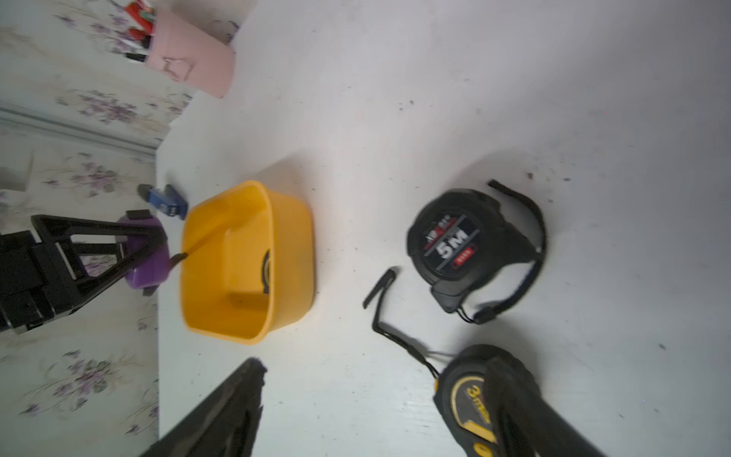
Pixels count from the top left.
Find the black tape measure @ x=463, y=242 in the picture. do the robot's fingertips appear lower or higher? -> The robot's fingertips are lower in the picture.
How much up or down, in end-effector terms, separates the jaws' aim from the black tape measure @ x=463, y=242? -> Target offset 0.6 cm up.
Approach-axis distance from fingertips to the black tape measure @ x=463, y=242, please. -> 8.3 cm forward.
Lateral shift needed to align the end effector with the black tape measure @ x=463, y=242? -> Roughly 6.1 cm right for the black tape measure @ x=463, y=242.
